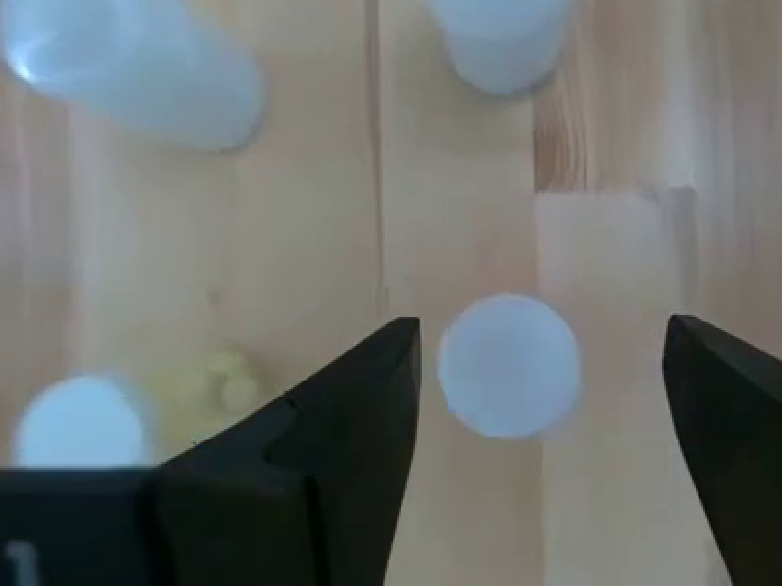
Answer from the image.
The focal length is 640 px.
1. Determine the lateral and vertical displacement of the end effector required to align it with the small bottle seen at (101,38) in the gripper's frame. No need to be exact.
89 millimetres left / 49 millimetres up.
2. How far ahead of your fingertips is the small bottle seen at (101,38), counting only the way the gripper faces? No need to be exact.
39 millimetres.
